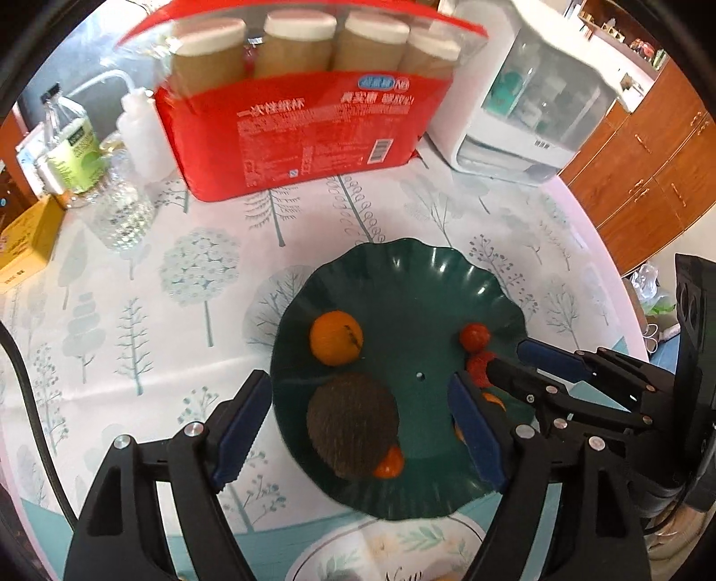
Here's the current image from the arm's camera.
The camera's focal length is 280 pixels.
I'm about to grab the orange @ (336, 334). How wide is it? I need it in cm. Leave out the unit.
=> 3.8
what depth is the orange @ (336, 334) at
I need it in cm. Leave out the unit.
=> 18.8
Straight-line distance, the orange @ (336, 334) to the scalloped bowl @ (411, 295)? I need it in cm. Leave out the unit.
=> 8.9
